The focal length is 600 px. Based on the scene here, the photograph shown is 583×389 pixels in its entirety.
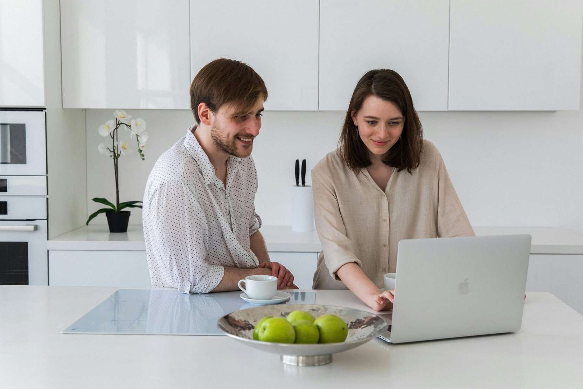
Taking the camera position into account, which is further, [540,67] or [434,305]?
[540,67]

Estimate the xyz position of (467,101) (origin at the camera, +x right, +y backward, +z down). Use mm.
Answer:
(803, -2708, -426)

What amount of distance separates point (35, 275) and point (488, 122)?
2.29 m

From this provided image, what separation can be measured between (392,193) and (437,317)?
0.63m

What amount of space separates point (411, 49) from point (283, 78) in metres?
0.60

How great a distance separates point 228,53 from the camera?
2.75 metres

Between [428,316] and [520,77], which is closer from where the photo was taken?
[428,316]

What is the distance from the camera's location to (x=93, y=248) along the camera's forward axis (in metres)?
2.67

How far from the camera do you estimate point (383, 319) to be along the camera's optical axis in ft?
3.93

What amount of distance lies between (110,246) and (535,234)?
77.9 inches

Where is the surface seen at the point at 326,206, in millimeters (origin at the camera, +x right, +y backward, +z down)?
(103, -1732, 34)

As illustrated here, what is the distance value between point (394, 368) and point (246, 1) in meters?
2.03

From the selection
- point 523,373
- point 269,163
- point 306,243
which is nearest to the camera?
point 523,373

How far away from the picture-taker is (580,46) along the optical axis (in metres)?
2.64

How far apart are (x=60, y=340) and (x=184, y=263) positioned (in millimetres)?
410

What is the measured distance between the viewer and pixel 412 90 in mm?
2707

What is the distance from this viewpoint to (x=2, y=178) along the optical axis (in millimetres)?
2674

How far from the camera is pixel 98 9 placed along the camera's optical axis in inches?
108

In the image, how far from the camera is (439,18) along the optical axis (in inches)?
105

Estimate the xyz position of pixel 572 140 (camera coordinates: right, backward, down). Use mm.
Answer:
(1429, -2999, -274)

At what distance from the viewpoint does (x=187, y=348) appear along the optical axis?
1.23m

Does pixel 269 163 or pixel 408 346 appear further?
pixel 269 163

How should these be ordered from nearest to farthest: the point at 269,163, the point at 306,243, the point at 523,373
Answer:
the point at 523,373 < the point at 306,243 < the point at 269,163
